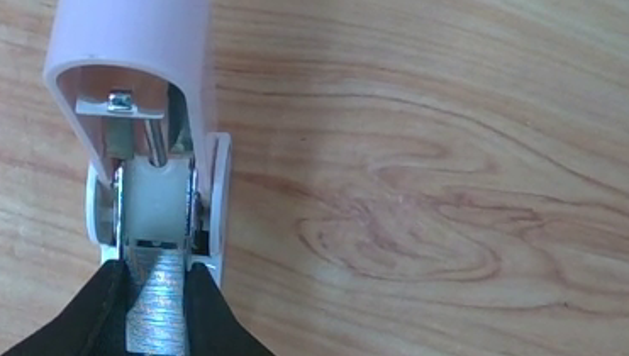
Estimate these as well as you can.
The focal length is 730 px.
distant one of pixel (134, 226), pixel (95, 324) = pixel (134, 226)
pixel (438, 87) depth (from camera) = 0.165 m
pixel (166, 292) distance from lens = 0.143 m
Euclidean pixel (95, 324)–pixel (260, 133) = 0.072 m
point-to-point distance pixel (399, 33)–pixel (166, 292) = 0.074 m
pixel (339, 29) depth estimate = 0.162 m
